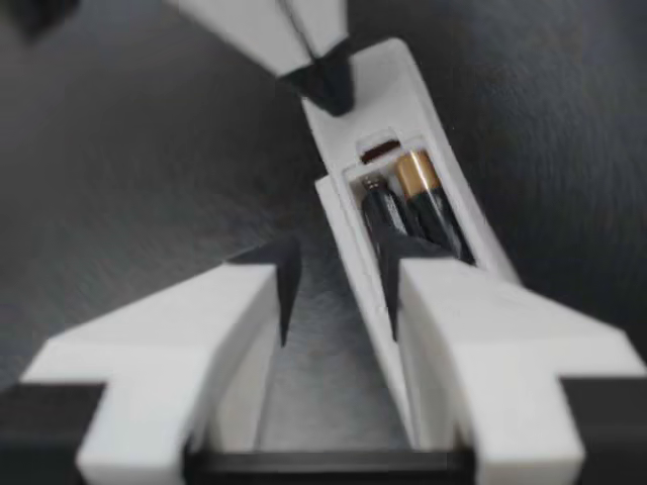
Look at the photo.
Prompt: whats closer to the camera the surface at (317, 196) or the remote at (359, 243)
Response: the remote at (359, 243)

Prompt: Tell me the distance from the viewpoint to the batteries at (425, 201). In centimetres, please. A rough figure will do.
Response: 22 cm

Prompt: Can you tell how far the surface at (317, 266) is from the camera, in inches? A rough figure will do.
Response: 10 in

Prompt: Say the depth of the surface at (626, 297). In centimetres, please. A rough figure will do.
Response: 21 cm

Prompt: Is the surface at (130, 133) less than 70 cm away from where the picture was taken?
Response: yep

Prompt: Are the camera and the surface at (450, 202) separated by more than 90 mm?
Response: yep

